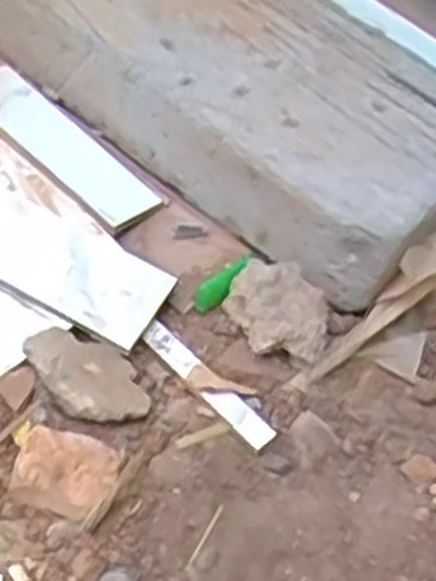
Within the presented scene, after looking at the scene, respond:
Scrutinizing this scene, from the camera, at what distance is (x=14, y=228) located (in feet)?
2.366

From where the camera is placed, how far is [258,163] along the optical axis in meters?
0.690

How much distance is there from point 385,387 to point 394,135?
0.622ft

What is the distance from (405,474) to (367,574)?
7.5cm

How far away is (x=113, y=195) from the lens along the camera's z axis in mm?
758

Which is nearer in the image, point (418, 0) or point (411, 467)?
point (411, 467)

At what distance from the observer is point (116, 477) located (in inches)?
24.49

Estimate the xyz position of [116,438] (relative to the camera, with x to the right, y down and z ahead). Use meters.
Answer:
(-0.070, 0.103, 0.639)

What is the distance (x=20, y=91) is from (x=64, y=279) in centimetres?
19.0

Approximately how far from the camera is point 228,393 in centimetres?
64.9

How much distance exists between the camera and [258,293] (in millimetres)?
676

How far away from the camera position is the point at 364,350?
70.0 cm

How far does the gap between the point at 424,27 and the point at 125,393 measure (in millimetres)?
449

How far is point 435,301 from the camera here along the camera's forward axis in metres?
0.729

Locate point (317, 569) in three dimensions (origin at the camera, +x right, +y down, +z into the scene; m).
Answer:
(0.066, 0.184, 0.609)

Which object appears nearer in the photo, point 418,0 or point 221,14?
point 221,14

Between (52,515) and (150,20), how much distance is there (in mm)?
405

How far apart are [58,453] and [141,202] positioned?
236mm

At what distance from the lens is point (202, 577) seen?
1.944 feet

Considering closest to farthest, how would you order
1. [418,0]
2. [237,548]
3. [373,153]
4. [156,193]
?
1. [237,548]
2. [373,153]
3. [156,193]
4. [418,0]

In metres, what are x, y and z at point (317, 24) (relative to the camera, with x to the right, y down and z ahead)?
(0.081, -0.216, 0.782)

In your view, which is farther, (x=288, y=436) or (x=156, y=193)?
(x=156, y=193)

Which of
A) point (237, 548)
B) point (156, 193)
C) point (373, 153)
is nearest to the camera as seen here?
point (237, 548)
